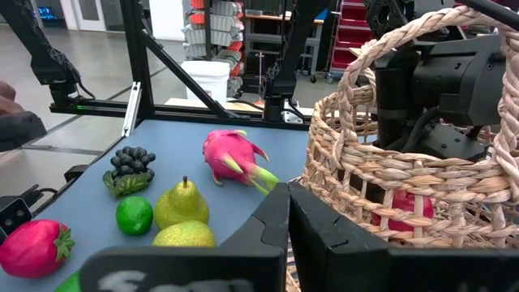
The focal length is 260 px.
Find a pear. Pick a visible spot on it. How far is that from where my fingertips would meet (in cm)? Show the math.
Where the fingertips would meet: at (285, 192), depth ~ 10.9 cm
Pear: at (181, 206), depth ~ 34.4 cm
Ahead = object depth - fingertip depth = 34.4 - 10.9 = 23.5 cm
Right of the fingertips ~ -11.5 cm
Down from the fingertips ~ 5.9 cm
Distance = sqrt(ahead**2 + right**2 + down**2) = sqrt(23.5**2 + (-11.5)**2 + 5.9**2) = 26.8 cm
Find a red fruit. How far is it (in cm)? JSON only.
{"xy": [36, 246], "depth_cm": 29.4}
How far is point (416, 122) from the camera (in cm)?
27.8
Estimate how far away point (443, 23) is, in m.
0.144
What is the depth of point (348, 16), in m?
3.634
